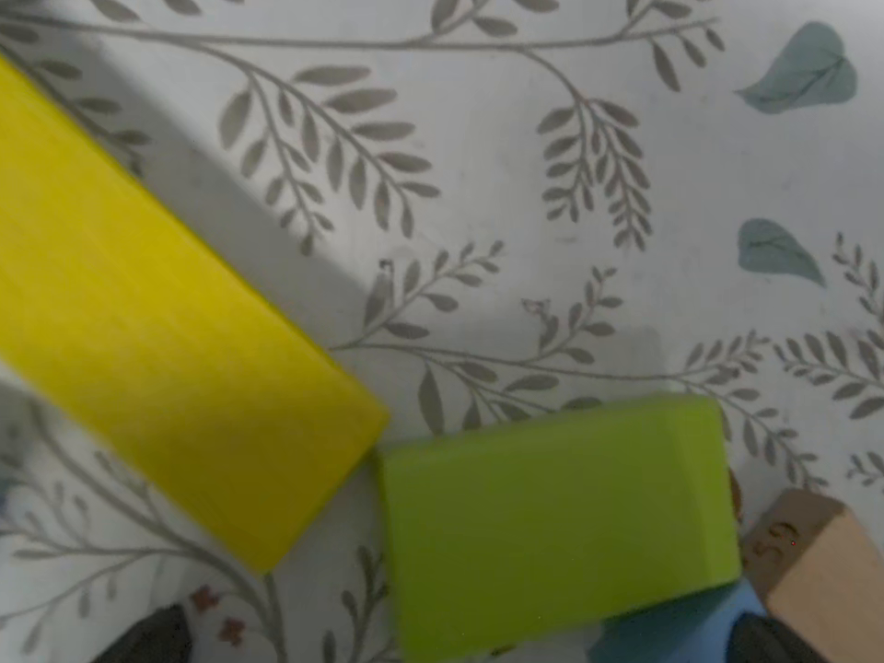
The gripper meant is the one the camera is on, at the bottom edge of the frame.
distance, fingertips to the green block located at <559, 522> ... 2.3 centimeters
